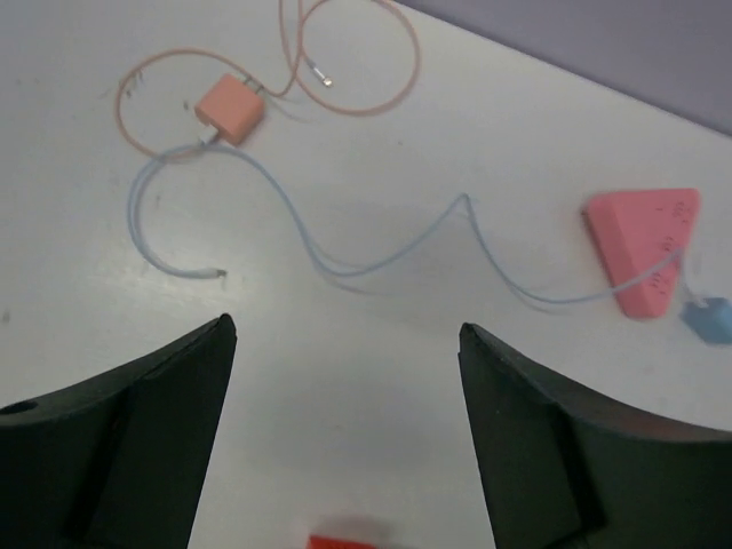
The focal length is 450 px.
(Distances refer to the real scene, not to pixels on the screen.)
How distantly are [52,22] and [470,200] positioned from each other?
1.301 feet

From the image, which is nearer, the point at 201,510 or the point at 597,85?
the point at 201,510

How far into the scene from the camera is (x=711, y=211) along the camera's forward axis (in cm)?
51.0

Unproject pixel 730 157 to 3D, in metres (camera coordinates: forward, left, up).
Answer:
(0.525, -0.434, 0.143)

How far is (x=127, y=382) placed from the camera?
9.0cm

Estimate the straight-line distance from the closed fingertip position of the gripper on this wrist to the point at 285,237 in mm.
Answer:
259

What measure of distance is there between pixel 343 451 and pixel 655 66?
0.50 metres

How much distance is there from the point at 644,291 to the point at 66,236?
1.715 feet

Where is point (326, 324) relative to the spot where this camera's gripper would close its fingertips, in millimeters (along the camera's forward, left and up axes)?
(246, 27, -24)

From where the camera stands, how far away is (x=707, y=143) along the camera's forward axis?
0.52 meters

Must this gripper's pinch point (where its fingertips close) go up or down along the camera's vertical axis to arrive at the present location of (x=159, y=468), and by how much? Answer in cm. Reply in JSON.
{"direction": "down", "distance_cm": 2.4}

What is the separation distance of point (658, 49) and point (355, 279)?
1.241 ft

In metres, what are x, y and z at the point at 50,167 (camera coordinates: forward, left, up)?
(0.358, 0.254, 0.089)

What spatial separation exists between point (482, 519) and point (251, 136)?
40.7 centimetres

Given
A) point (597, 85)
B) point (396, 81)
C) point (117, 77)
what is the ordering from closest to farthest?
1. point (117, 77)
2. point (396, 81)
3. point (597, 85)

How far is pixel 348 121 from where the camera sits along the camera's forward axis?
16.50 inches

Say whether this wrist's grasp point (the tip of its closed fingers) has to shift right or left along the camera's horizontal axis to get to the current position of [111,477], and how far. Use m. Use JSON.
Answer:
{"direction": "left", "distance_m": 0.039}

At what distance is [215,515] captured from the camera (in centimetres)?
36.0

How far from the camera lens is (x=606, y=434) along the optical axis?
61 millimetres

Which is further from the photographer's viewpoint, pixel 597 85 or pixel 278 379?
pixel 597 85

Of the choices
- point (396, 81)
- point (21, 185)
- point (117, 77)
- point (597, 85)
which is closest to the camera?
point (21, 185)

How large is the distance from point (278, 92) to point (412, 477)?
36.9cm

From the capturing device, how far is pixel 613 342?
0.46 meters

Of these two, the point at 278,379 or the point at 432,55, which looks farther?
the point at 432,55

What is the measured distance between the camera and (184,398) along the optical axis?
108mm

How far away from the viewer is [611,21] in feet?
1.37

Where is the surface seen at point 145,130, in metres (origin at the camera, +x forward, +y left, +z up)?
(0.377, 0.186, 0.125)
